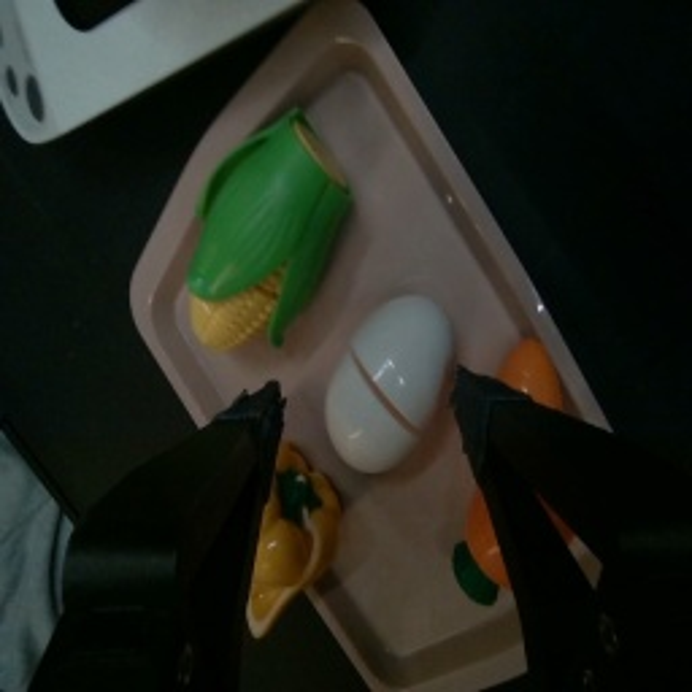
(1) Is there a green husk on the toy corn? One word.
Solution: Yes
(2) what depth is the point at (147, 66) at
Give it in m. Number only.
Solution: 0.155
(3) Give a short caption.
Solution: Gripper above a tray of toy food
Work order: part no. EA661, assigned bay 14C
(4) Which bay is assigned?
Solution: Bay 14C
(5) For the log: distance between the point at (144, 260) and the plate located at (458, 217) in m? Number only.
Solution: 0.146
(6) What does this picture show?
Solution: A robot gripper is held over a pinkish tray with toy food on it, including an ear of corn, a white egg with a slit across it, and some orange and yellow pieces.
